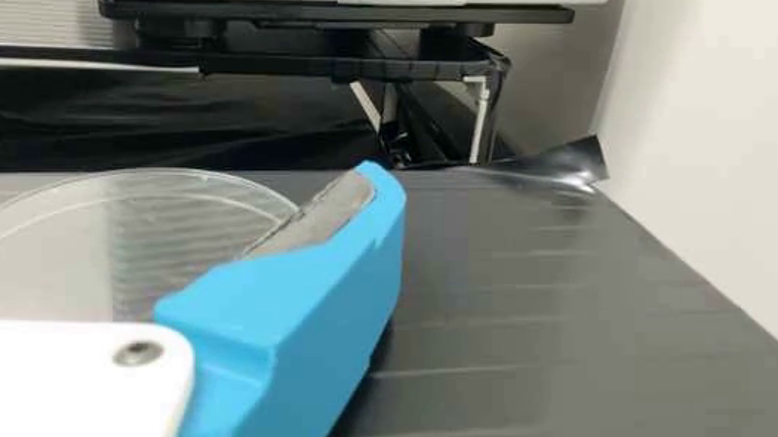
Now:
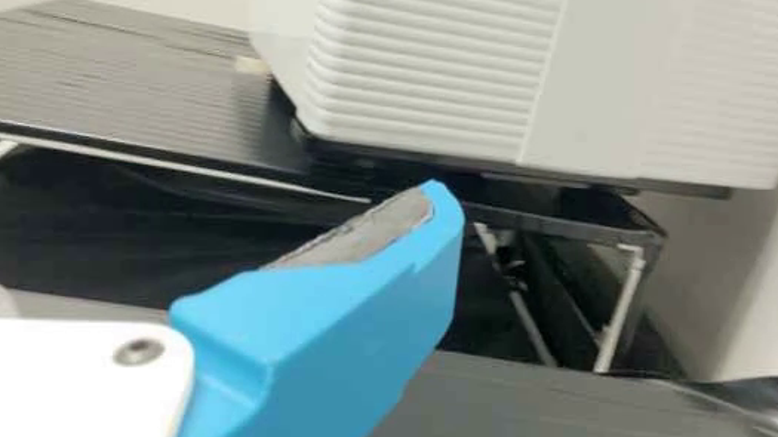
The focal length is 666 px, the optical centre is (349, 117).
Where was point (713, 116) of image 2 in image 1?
out of view
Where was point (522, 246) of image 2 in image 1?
[405, 120]
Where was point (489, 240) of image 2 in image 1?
[374, 117]
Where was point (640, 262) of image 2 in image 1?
[486, 92]
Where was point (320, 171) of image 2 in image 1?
[144, 46]
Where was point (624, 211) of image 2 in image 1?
[472, 49]
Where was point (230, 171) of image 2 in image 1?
[40, 58]
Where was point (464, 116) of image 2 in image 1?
out of view
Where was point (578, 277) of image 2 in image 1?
[444, 128]
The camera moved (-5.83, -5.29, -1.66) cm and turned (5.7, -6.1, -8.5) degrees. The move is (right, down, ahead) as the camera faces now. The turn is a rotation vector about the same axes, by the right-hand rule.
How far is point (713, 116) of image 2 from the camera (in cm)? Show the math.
In image 1: out of view, so can't triangulate
Estimated depth ≈ 42.2 cm
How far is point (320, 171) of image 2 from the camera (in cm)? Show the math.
In image 1: (144, 46)
Lens distortion: small
Without the rotation = (144, 46) rotated by (-5.7, 6.1, 8.5) degrees = (228, 90)
Parallax in x = 228 - 320 = -92 px
Pixels from centre = 228 - 349 = -121 px
Depth = (focal length · move right - pixels from centre · move ahead) / parallax = (666 · (-5.83) - (-121) · (-1.66)) / (-92) = (-3882.78 - 200.86) / (-92) = -4083.64 / (-92) = 44.4 cm
